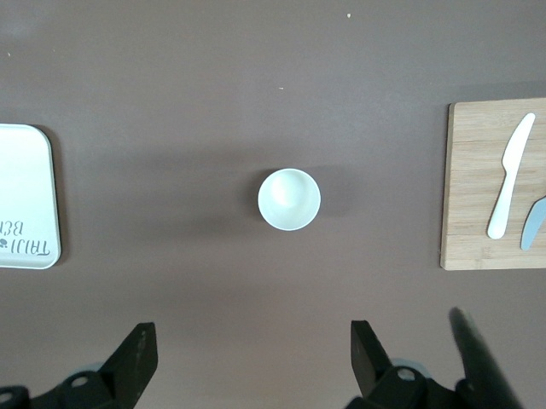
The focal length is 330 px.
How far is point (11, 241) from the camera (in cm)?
51.1
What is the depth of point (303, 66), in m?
0.445
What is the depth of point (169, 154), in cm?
47.7
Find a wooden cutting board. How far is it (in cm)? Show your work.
Position in the image: (480, 129)
Endpoints: (493, 101), (493, 268)
Span in pixels = 268 - 101 = 167 px
Real span ~ 23.7 cm
Depth = focal length * real span / span in pixels = 330 * 23.7 / 167 = 46.8 cm
